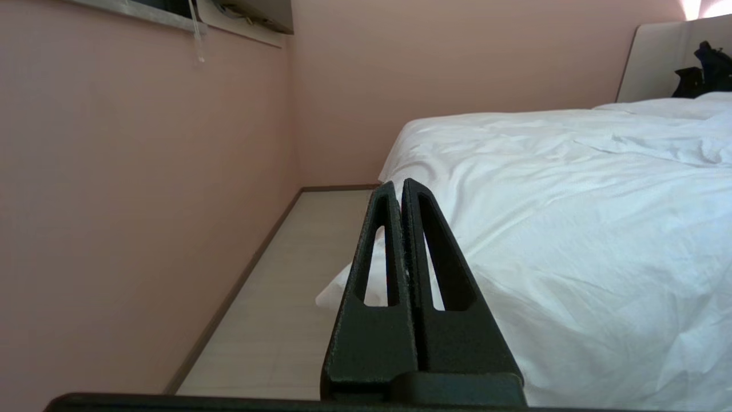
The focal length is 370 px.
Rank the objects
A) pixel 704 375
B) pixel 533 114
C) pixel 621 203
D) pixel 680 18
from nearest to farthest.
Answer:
pixel 704 375
pixel 621 203
pixel 533 114
pixel 680 18

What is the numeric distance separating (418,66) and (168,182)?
79.57 inches

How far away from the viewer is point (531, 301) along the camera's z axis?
0.554 m

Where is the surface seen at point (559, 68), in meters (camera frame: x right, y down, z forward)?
(1.388, -1.018, 2.654)

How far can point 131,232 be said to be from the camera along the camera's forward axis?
0.929m

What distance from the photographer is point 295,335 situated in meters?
1.289

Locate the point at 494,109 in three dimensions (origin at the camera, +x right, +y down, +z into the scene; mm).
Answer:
(956, -752, 2762)

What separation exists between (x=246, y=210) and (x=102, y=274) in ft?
2.959

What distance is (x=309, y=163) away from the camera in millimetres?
2902

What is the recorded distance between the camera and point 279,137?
7.613ft

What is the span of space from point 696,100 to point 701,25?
1077 millimetres

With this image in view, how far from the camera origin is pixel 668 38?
253.9 centimetres

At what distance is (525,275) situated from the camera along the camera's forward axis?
22.39 inches

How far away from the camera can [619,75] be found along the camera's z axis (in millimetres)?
2685

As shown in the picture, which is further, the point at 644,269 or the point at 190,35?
the point at 190,35

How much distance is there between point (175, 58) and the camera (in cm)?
117.4

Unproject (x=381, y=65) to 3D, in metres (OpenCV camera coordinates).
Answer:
(0.110, -1.018, 2.616)

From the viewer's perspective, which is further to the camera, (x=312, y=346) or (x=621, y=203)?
(x=312, y=346)

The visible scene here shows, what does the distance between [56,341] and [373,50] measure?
2.401m

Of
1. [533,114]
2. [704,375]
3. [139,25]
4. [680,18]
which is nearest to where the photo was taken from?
[704,375]

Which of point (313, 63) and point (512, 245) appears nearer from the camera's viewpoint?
point (512, 245)

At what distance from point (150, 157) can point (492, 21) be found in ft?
7.795

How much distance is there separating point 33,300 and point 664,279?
1.032 meters
